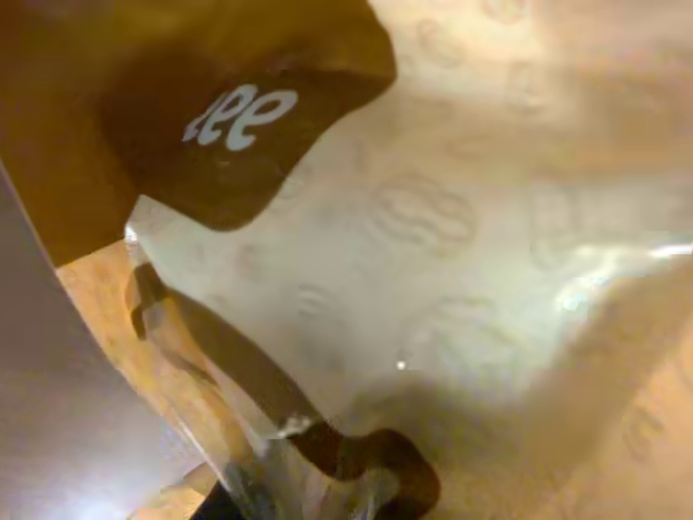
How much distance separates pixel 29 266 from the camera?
0.898ft

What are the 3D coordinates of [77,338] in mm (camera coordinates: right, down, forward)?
(-159, 46, 274)

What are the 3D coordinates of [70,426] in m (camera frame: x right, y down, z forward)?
(-0.164, 0.099, 0.276)

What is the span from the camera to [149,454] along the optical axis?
0.274 meters

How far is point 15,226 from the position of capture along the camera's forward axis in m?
0.273

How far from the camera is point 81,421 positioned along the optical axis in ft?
0.904

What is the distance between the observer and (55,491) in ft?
0.909

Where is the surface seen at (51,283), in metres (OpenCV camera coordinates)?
(-0.174, 0.014, 0.274)

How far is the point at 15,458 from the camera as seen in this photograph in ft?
0.910

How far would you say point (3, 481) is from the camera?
27.8 centimetres

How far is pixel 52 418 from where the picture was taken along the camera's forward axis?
276 mm

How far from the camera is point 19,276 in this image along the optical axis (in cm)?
27.4
